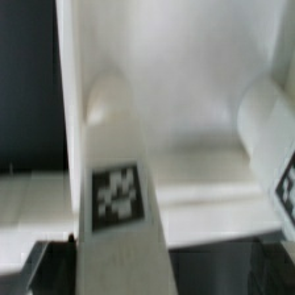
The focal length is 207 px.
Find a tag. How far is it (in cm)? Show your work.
Pixel: (119, 192)
Edges: (91, 200), (139, 193)
Size in the image = √((139 - 91)² + (200 - 193)²) = 49 px
Physical size ≈ 2.0 cm
Distance = focal length × physical size / size in the image = 207 × 2.0 / 49 = 8.4 cm
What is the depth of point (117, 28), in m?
0.134
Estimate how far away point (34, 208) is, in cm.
13.7
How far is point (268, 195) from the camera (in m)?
0.138
